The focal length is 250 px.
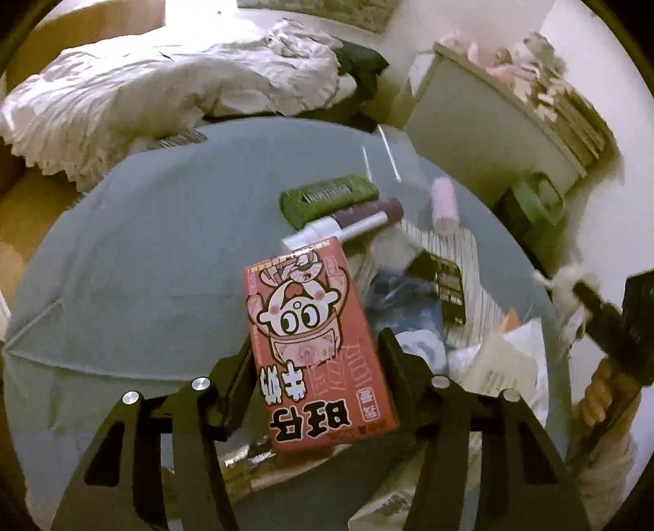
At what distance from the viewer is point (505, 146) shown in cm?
49.1

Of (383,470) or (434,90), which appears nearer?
(383,470)

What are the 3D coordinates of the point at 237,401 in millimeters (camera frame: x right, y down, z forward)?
(-28, 44, 76)

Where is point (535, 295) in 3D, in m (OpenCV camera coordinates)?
(0.280, 0.029, 0.239)

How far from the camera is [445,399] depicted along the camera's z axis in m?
0.064

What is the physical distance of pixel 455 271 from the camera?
20.1 centimetres

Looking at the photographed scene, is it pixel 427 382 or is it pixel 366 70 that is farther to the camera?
pixel 366 70

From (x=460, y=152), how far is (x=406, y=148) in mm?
510

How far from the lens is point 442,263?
199 mm

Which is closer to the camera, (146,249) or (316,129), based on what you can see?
(146,249)

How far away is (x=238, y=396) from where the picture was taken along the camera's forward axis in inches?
3.05

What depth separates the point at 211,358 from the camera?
0.115 metres

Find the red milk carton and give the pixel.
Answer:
(314, 346)

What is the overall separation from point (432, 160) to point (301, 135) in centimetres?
54.1

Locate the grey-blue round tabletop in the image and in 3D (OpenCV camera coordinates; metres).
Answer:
(143, 266), at (-0.106, -0.005, 0.124)

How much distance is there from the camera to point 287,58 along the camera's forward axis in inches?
35.04

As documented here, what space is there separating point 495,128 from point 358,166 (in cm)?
55.4

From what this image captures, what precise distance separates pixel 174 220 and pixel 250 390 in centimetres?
12.3

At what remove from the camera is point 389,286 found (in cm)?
15.0
